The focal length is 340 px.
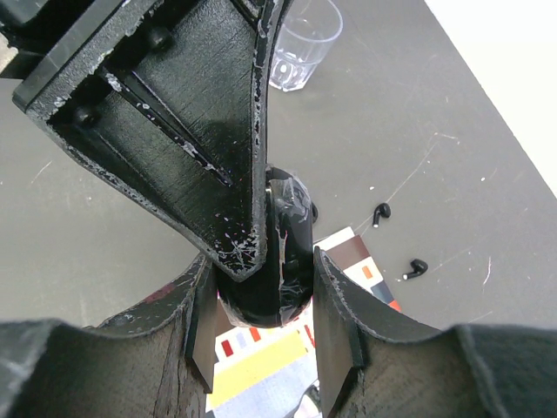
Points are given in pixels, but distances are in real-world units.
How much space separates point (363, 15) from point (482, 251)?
0.400 meters

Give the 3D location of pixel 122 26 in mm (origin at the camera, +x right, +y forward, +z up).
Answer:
(-38, 83, 46)

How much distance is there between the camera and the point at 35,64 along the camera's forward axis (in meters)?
0.085

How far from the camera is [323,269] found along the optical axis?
0.117 m

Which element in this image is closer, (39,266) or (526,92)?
(39,266)

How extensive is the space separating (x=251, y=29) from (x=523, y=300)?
482 mm

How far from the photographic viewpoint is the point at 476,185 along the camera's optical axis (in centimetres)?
47.1

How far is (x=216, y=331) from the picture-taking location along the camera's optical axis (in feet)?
0.346

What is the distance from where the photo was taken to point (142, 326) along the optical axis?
71 mm

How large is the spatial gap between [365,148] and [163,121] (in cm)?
37.1

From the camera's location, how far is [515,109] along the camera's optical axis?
55.0cm

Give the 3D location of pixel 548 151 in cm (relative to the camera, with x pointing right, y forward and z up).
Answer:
(42.1, 52.5, 9.3)

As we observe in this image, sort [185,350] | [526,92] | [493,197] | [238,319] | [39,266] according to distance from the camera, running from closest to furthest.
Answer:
[185,350] < [238,319] < [39,266] < [493,197] < [526,92]

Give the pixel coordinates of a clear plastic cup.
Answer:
[300,48]

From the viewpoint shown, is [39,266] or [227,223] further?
[39,266]

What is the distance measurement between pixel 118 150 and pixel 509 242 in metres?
0.502

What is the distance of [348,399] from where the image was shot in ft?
0.236

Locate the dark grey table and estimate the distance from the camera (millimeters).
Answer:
(435, 113), 502 millimeters

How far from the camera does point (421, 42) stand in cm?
55.7
